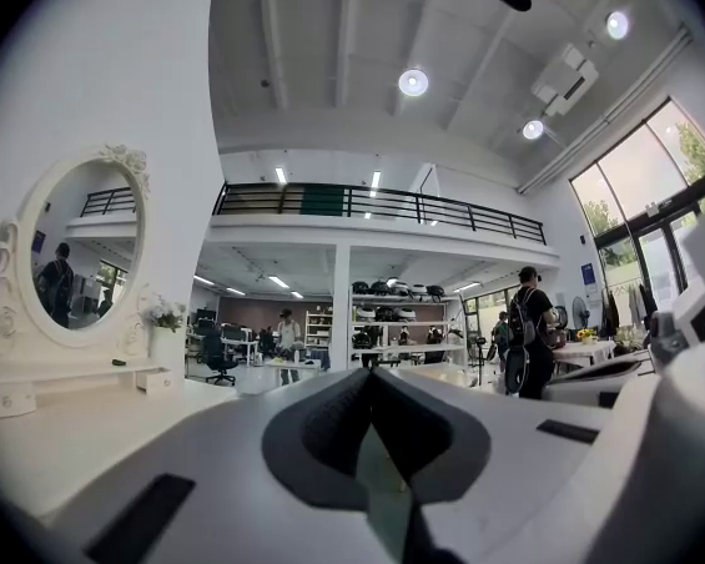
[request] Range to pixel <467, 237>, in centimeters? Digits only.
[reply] 308.6
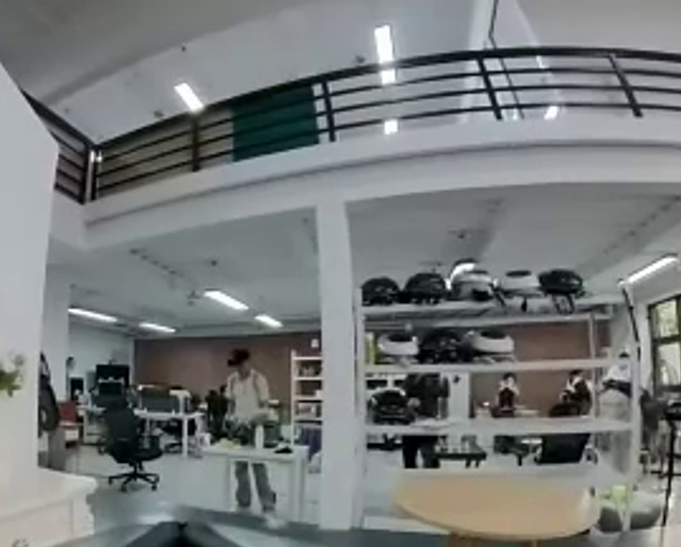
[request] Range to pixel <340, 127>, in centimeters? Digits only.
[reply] 323.3
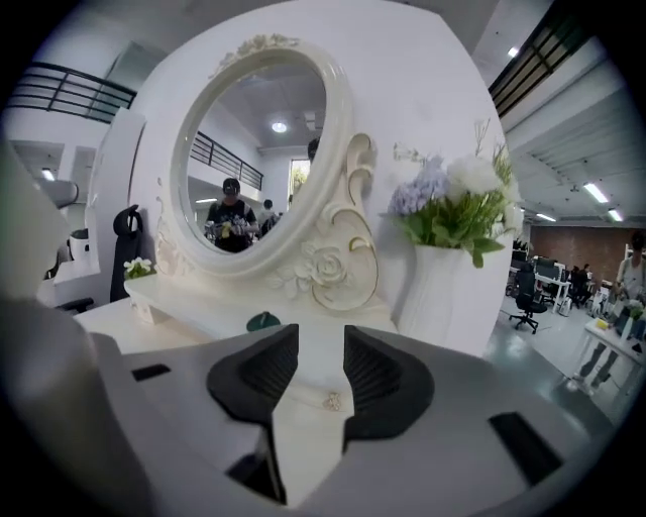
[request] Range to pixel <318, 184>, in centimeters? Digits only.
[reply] 23.5
